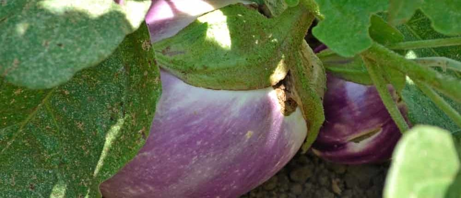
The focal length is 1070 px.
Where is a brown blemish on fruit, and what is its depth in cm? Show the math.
Pixel: (285, 96)
Edge pixels: (282, 79), (289, 115)
Size in the image = sqrt((289 - 282)**2 + (115 - 79)**2) = 37 px
Real size ~ 2.2 cm
Depth = focal length * real size / size in the image = 1070 * 2.2 / 37 = 63.6 cm
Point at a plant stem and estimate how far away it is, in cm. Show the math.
Pixel: (385, 94)
Edge pixels: (363, 56), (404, 131)
Size in the image = sqrt((404 - 363)**2 + (131 - 56)**2) = 85 px
Real size ~ 5.0 cm
Depth = focal length * real size / size in the image = 1070 * 5.0 / 85 = 62.9 cm
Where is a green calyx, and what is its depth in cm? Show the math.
Pixel: (308, 89)
Edge pixels: (304, 41), (306, 151)
Size in the image = sqrt((306 - 304)**2 + (151 - 41)**2) = 110 px
Real size ~ 6.9 cm
Depth = focal length * real size / size in the image = 1070 * 6.9 / 110 = 67.1 cm
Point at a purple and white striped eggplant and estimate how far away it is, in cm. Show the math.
Pixel: (355, 124)
Edge pixels: (339, 78), (369, 162)
Size in the image = sqrt((369 - 339)**2 + (162 - 78)**2) = 89 px
Real size ~ 6.2 cm
Depth = focal length * real size / size in the image = 1070 * 6.2 / 89 = 74.5 cm
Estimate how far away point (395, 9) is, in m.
0.54
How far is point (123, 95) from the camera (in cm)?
60.4
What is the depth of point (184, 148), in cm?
63.1
